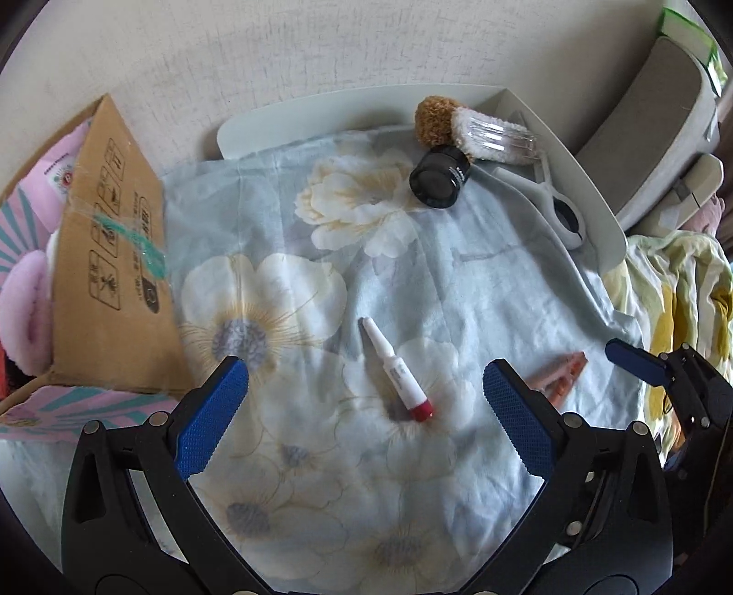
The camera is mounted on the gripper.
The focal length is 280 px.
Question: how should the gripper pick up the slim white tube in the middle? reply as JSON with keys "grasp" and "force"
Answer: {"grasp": "close the jaws across the middle of its body, from both sides", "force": "gentle"}

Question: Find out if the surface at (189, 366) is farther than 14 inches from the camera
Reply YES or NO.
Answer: NO.

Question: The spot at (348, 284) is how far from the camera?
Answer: 7.8 inches.

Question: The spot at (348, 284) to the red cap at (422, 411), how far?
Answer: 3.9 inches.

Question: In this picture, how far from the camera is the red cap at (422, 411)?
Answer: 6.3 inches.

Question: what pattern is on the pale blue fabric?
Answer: It has large, pale flowers printed on it.

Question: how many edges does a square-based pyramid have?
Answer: 8 edges

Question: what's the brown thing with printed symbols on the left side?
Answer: It's an open cardboard box.

